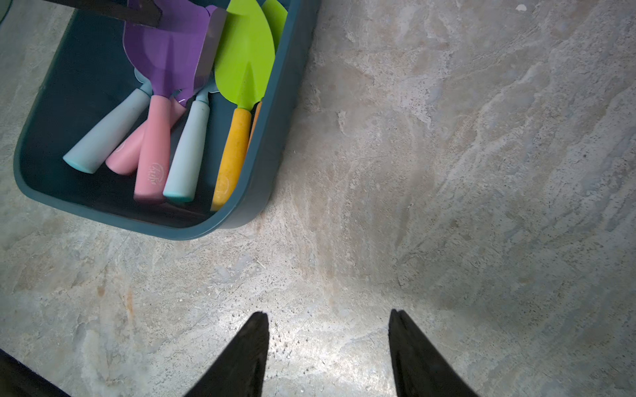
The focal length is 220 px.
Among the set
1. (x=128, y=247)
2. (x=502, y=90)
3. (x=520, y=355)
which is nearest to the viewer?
(x=520, y=355)

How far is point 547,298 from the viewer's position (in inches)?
6.41

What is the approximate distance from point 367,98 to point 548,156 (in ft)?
0.509

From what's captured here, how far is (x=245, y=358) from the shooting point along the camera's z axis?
72 mm

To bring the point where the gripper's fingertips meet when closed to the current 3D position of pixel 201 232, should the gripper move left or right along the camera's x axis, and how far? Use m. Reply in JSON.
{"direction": "left", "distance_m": 0.080}

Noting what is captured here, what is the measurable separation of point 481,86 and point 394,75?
7.7 cm

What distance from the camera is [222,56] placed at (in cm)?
23.1

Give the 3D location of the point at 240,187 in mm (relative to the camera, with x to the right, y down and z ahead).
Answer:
(-54, -6, 148)

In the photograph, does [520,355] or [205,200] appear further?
[205,200]

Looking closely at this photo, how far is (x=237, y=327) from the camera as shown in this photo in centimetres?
20.3

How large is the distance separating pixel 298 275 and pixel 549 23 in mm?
311

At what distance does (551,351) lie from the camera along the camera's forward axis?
15.7cm

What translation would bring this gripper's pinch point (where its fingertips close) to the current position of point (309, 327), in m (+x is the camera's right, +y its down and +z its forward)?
(-0.011, 0.054, 0.096)

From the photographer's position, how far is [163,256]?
23.3 cm

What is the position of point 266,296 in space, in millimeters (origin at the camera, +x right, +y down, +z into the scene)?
(-50, 85, 203)

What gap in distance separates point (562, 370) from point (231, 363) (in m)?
0.223

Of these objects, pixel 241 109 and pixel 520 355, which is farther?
pixel 241 109

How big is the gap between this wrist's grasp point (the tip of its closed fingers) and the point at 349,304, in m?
0.102

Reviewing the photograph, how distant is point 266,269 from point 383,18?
26.8 cm

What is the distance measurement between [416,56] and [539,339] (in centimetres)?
24.0

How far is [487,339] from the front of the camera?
166 mm

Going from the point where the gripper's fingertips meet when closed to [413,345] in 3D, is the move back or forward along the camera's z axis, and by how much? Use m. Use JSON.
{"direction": "back", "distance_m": 0.022}

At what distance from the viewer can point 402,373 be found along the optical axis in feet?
0.268

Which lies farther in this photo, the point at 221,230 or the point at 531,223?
the point at 221,230

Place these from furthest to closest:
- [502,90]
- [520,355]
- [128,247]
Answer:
[128,247] → [502,90] → [520,355]

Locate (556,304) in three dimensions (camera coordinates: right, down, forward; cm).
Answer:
(17.0, 7.3, 16.1)

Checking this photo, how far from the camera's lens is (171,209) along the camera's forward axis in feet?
0.756
